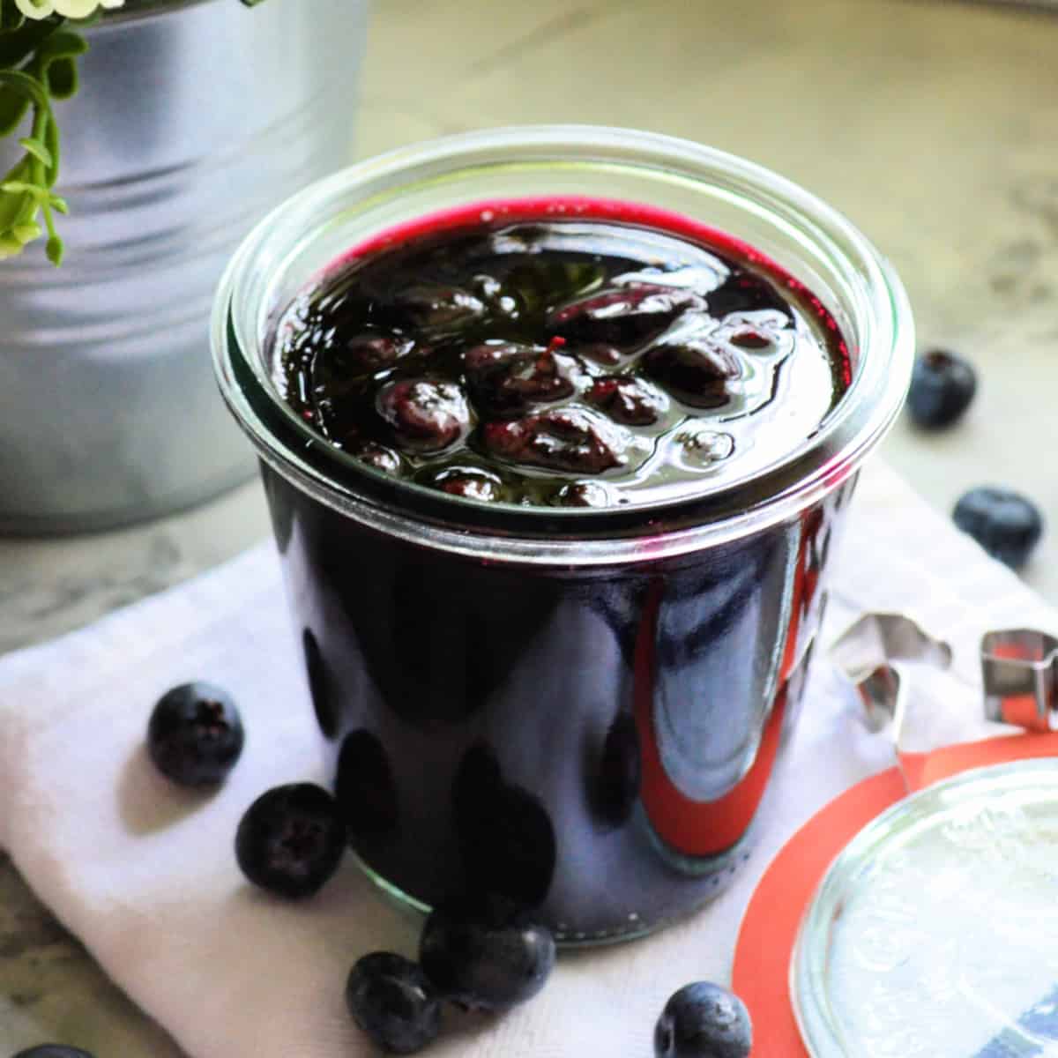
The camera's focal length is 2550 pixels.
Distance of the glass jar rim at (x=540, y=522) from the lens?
33.8 cm.
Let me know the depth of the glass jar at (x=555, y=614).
35.6 cm.
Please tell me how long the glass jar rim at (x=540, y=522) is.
10.0 cm.
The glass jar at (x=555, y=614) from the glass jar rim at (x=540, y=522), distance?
2.3 cm.
